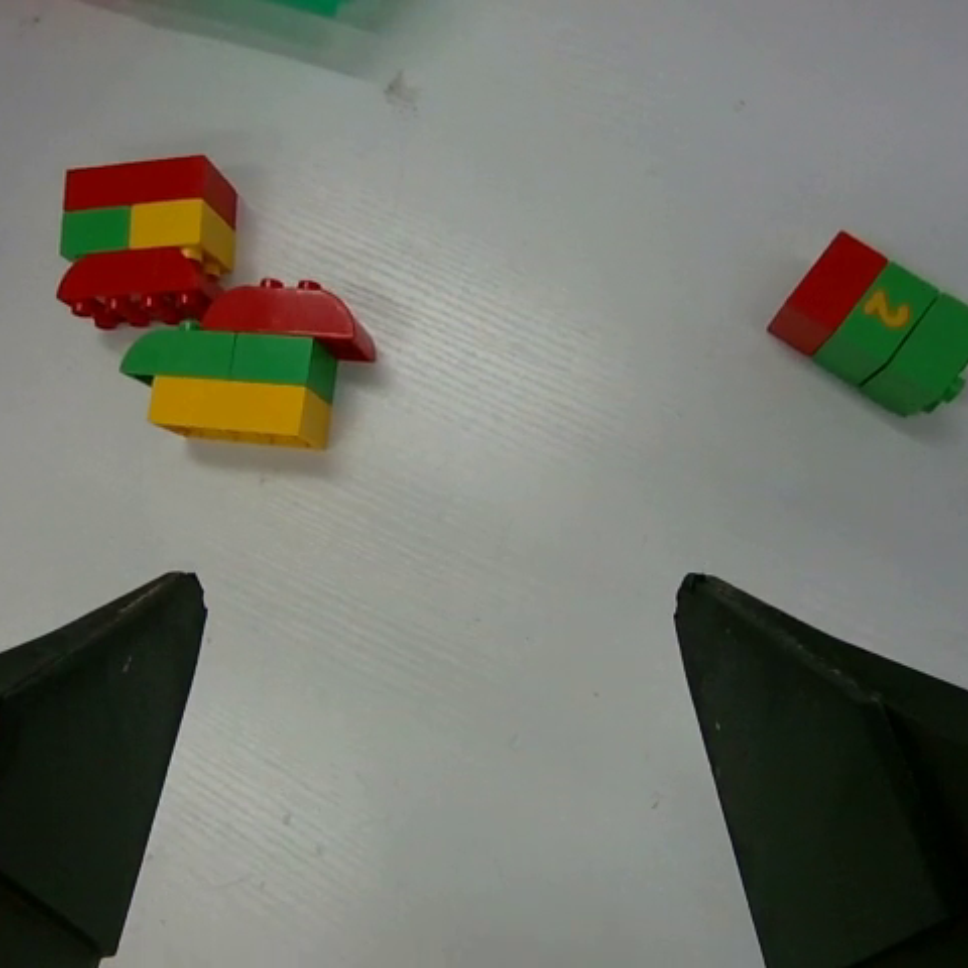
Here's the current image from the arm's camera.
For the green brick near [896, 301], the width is 1.8 cm.
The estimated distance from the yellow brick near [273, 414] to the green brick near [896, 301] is 21.9 cm.
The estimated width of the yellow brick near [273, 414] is 2.2 cm.
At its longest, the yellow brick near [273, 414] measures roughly 6.8 cm.
